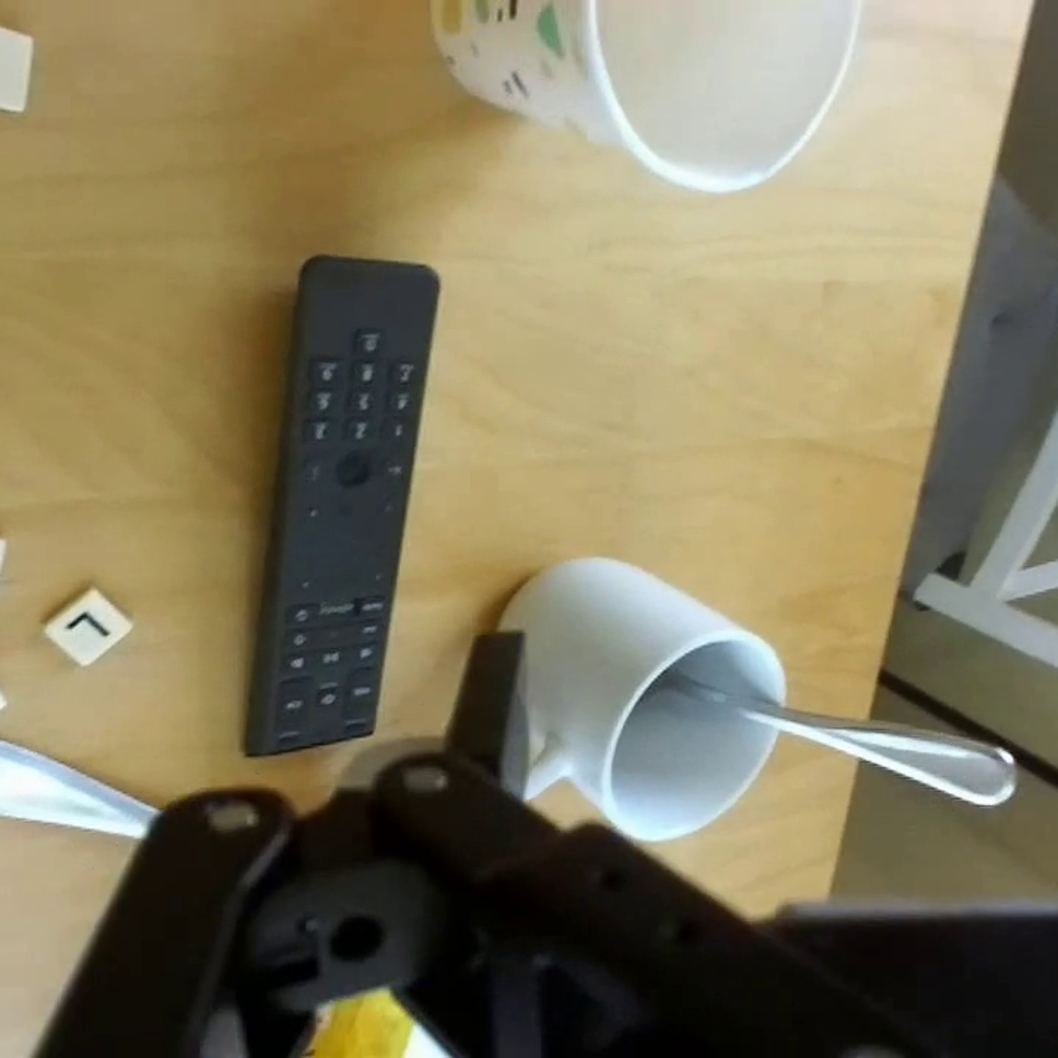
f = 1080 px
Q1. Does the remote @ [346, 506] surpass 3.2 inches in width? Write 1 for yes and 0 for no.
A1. 0

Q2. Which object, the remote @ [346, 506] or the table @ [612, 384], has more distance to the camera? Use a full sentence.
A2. Of the remote @ [346, 506] and the table @ [612, 384], the one farther from the camera is the table.

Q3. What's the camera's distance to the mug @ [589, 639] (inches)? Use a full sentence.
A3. The z-distance from the camera to the mug @ [589, 639] is 15.5 inches.

